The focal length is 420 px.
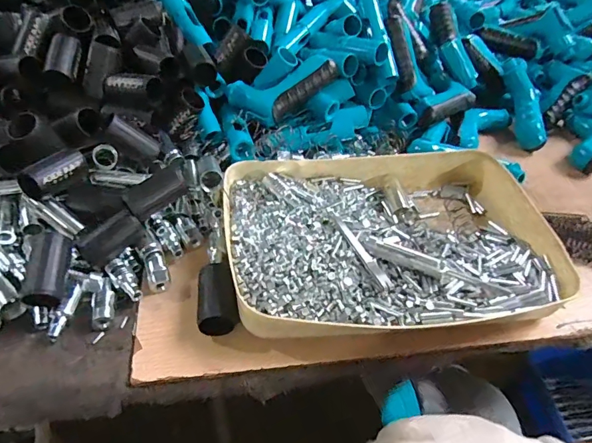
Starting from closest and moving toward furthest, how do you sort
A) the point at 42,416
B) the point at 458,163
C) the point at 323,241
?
the point at 42,416, the point at 323,241, the point at 458,163

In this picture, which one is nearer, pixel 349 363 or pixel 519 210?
pixel 349 363

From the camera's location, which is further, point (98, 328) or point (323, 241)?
point (323, 241)

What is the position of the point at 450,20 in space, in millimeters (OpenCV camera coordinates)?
(236, -308, 660)

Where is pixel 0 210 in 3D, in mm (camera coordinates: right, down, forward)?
(-309, -11, 432)

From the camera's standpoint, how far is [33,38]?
19.32 inches

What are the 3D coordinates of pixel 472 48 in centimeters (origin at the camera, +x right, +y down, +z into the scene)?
(27.2, -26.8, 66.4)

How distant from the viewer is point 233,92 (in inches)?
21.22

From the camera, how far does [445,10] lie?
68.4 cm

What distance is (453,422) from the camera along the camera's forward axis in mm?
230

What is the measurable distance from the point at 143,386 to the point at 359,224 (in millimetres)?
270

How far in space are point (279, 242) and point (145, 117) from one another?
0.681 feet

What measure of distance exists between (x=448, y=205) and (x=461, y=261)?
103mm

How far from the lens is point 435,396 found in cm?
28.5

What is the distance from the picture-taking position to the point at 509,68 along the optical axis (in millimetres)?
658

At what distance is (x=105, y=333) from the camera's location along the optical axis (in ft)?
1.252

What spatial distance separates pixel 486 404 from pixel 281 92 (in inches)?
17.98

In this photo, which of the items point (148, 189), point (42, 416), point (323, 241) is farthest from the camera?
point (148, 189)

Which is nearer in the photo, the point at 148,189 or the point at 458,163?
the point at 148,189

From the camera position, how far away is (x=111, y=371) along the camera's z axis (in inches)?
14.01

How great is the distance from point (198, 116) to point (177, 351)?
0.937 feet

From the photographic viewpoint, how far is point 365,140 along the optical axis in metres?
0.608

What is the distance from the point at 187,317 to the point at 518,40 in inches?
27.28
